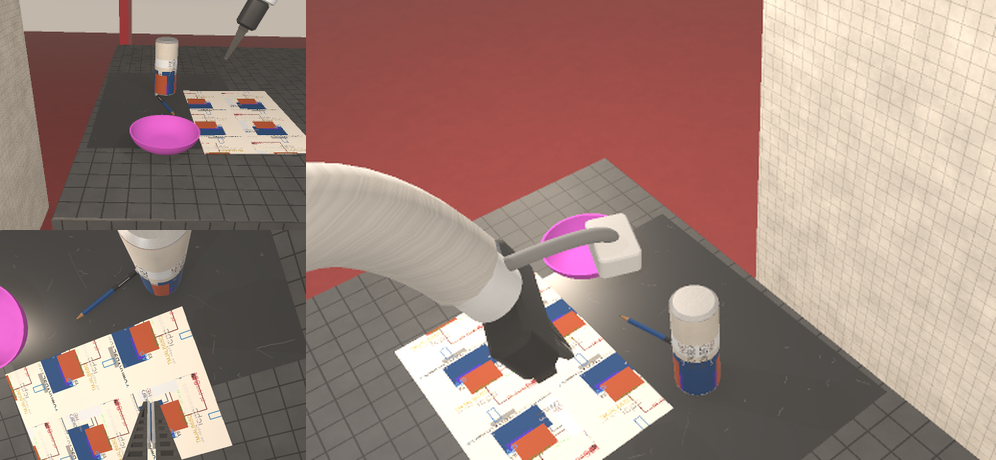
**How far is the pencil located at (108, 293) located from the can located at (157, 257) (millimeters)? A rough figure will do. Don't use digits.**
one hundred thirty-seven millimetres

**What's the depth of the can located at (157, 257) in this frame (millimeters)? A rough figure will do. Don't use digits.**
one hundred fifteen millimetres

**Tell me the distance from the viewpoint to the spot at (270, 403). Use millimeters. A rough figure will do. Don't use digits.**
two hundred twenty-eight millimetres

**Find the distance between the pencil located at (108, 293) and the camera. Use millimeters. A rough figure will do. Don't use digits.**
two hundred thirty-four millimetres

**What is the distance between the camera and the spot at (13, 336) (millimeters)? A rough figure will do. Don't use digits.**
two hundred fifty-five millimetres

**How much distance separates the camera from the spot at (109, 342) (millimeters)? A rough figure will do. Don't use digits.**
two hundred forty-five millimetres

**How far would I have to move to get from the spot at (13, 336) to the spot at (305, 409) in a straight line (millimeters)? A rough figure will do. Don't use digits.**
four hundred thirty-five millimetres

**Would you say the spot at (76, 274) lies more than 500 millimetres from where the camera is?**
no

